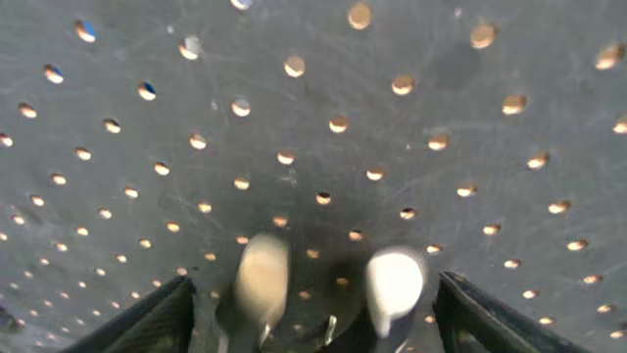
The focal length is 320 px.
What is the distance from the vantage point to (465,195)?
0.09 m

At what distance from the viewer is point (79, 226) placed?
12.2 cm

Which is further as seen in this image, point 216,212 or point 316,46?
point 216,212

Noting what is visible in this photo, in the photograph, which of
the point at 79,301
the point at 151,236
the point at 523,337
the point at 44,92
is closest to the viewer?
the point at 523,337

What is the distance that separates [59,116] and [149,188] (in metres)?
0.03

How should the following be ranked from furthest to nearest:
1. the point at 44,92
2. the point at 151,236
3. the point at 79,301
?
the point at 79,301 → the point at 151,236 → the point at 44,92

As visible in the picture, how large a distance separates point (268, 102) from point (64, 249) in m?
0.12

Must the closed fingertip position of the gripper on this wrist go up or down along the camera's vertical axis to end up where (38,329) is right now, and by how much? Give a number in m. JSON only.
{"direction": "down", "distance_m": 0.055}

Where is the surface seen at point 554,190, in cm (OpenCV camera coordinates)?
(6.5, 0.3, 8.2)

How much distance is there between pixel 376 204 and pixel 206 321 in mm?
110

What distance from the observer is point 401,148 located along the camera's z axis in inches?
3.18

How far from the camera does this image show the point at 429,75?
2.68 inches

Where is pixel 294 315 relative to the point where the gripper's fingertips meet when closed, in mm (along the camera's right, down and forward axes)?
(-6, 24, 42)

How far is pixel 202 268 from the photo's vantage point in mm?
126

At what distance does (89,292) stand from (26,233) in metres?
0.04

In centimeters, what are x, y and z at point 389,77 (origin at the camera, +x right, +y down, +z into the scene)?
(1.8, -2.2, 7.0)

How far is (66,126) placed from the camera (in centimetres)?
9.3

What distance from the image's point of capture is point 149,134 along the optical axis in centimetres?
9.0

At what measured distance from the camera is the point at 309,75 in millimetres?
73

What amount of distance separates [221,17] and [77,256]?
0.12 metres

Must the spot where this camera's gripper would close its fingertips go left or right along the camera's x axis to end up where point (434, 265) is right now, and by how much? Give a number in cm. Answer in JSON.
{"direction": "right", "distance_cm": 4.3}

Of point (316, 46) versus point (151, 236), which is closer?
point (316, 46)

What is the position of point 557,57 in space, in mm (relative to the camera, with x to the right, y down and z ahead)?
(50, -24, 62)

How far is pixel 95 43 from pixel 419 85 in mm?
77

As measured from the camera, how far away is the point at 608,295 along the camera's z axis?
0.10m

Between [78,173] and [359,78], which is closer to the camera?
[359,78]

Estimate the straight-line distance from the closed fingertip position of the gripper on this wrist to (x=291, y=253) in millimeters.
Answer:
19
